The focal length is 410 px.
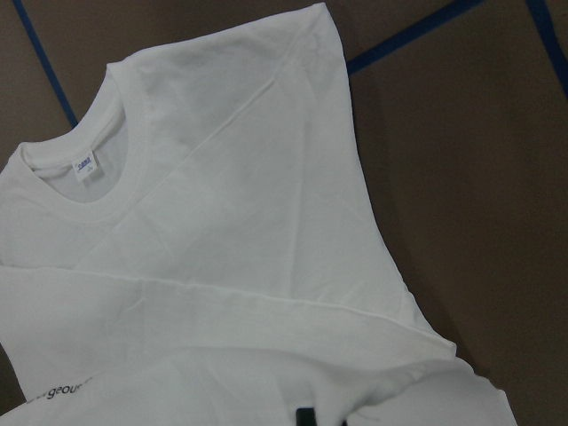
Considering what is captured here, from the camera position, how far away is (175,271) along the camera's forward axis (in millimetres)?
400

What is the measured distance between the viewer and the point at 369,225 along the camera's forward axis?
0.330 m

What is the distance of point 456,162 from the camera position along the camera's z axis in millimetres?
302

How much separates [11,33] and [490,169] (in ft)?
1.550

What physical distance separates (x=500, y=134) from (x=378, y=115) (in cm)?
8.6

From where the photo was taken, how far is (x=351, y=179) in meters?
0.328

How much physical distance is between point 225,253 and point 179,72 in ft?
0.547

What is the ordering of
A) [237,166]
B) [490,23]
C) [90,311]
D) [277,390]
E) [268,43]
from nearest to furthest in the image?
[277,390] < [490,23] < [268,43] < [237,166] < [90,311]

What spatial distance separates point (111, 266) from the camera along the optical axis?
1.400 ft

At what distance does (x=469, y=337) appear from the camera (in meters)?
0.321

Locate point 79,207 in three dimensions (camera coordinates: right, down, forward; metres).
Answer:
(-0.214, -0.005, 0.428)

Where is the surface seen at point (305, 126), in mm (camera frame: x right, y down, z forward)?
(17, -69, 334)

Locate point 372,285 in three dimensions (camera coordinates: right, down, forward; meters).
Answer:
(0.072, 0.061, 0.338)

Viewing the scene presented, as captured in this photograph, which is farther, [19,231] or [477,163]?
[19,231]

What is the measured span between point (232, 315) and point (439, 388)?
8.87 inches

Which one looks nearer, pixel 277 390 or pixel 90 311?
pixel 277 390

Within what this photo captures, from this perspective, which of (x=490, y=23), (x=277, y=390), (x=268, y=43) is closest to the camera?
(x=277, y=390)

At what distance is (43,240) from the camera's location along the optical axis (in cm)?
45.4

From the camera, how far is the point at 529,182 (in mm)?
289

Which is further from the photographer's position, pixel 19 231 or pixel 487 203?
pixel 19 231

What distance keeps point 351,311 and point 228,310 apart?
117 mm

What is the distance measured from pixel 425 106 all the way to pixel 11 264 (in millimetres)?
476

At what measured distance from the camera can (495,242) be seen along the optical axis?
30.3 centimetres
